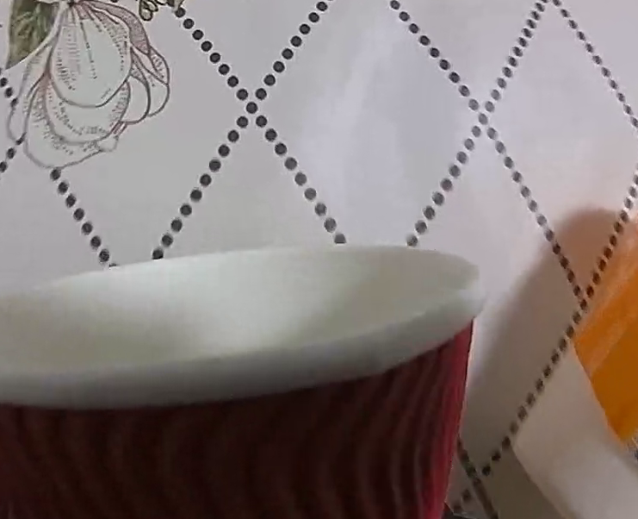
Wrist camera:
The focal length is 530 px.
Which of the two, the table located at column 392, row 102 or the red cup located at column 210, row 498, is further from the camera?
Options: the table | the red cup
the table
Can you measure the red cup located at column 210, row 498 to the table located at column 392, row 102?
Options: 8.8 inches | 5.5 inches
5.5 inches
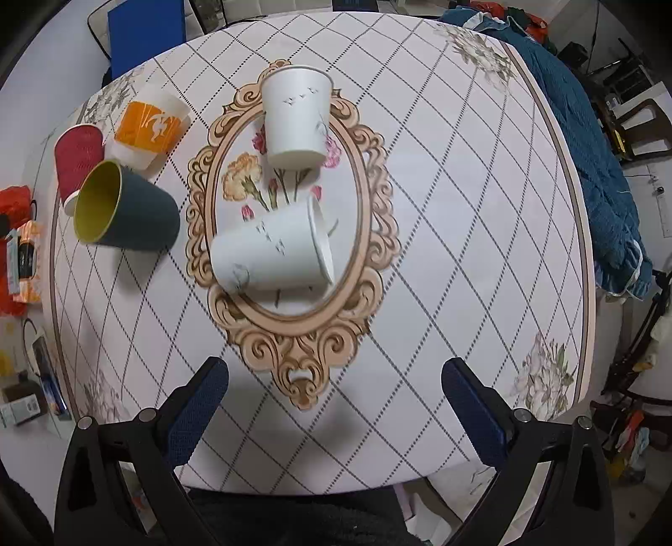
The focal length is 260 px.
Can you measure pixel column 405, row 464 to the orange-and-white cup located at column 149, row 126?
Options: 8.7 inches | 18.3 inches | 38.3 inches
18.3 inches
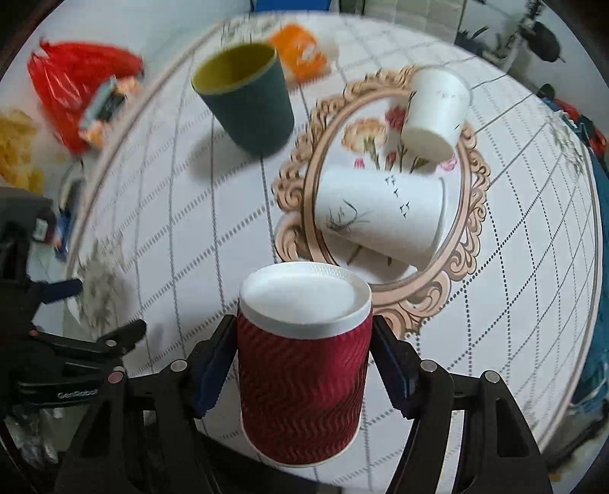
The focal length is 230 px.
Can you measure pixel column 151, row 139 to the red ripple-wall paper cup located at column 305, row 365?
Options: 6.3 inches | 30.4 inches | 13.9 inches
13.9 inches
